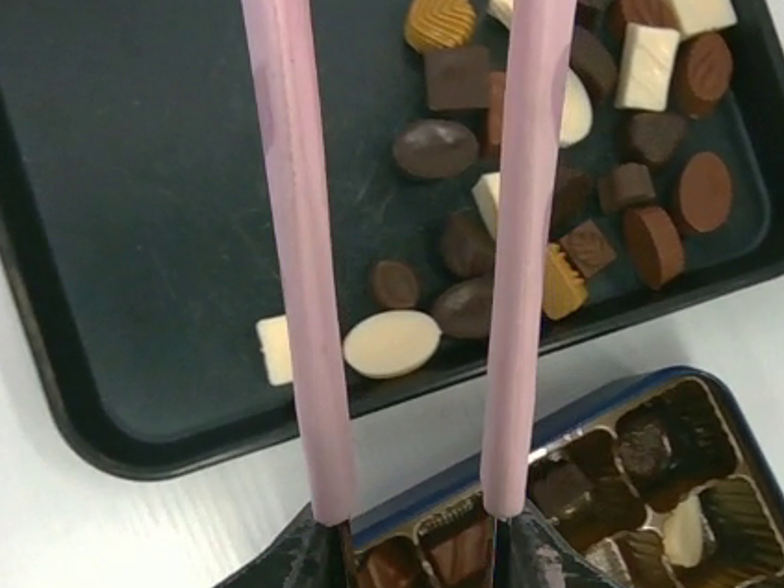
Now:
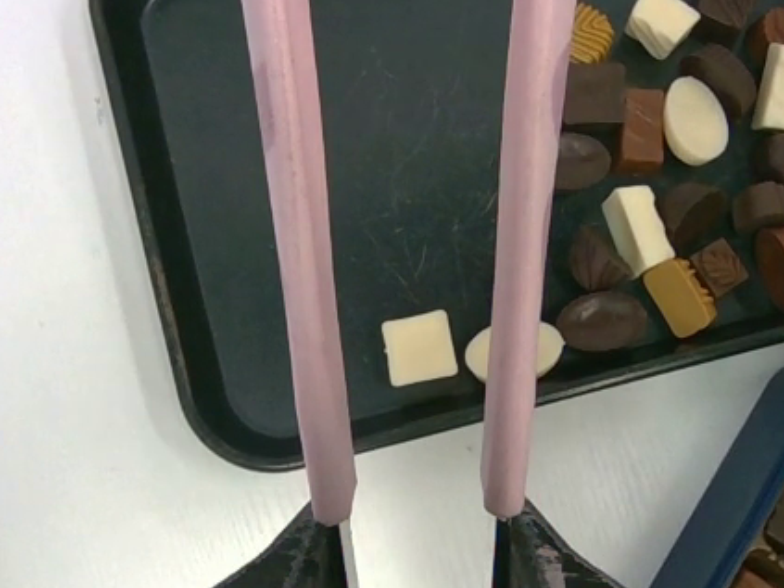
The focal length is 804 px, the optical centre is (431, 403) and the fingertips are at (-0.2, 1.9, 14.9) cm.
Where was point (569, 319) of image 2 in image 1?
[445, 308]
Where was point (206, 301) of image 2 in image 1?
[74, 309]
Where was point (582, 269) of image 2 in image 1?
[454, 257]
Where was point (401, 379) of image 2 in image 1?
[279, 377]
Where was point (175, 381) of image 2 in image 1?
[44, 391]
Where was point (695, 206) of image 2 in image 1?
[562, 190]
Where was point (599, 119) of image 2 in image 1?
[464, 105]
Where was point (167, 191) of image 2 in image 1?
[22, 194]
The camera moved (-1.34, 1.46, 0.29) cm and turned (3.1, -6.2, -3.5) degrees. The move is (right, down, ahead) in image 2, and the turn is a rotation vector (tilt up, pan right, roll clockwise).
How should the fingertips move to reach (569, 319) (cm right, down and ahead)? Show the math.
In image 1: (445, 308)
Lens distortion: small
Corrected for the turn = (445, 308) rotated by (-3.1, 6.2, 3.5) degrees = (537, 355)
Disparity in y = 355 - 319 = 36 px
Pixels from centre = 355 - 403 = -48 px
Depth = (focal length * move down - pixels from centre * move ahead) / disparity = (804 * 1.46 - (-48) * 0.29) / 36 = (1173.84 - (-13.92)) / 36 = 1187.76 / 36 = 33.0 cm
Right of the camera = (x - centre x) * depth / focal length = (569 - 431) * 33.0 / 804 = 5.7 cm
Down from the camera = (y - centre y) * depth / focal length = (319 - 403) * 33.0 / 804 = -3.4 cm
Offset = (right, down, depth) - fingertips = (5.7, -3.4, 33.0) - (-0.2, 1.9, 14.9) = (5.9, -5.3, 18.1) cm
Between the fingers? no
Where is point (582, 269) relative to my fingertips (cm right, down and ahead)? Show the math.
In image 1: (454, 257)
Lens distortion: small
Corrected for the turn = (454, 257) rotated by (-3.1, 6.2, 3.5) degrees = (549, 305)
Disparity in y = 305 - 269 = 36 px
Pixels from centre = 305 - 403 = -98 px
Depth = (focal length * move down - pixels from centre * move ahead) / disparity = (804 * 1.46 - (-98) * 0.29) / 36 = (1173.84 - (-28.42)) / 36 = 1202.26 / 36 = 33.4 cm
Right of the camera = (x - centre x) * depth / focal length = (582 - 431) * 33.4 / 804 = 6.3 cm
Down from the camera = (y - centre y) * depth / focal length = (269 - 403) * 33.4 / 804 = -5.6 cm
Offset = (right, down, depth) - fingertips = (6.3, -5.6, 33.4) - (-0.2, 1.9, 14.9) = (6.5, -7.5, 18.5) cm
Between the fingers? no
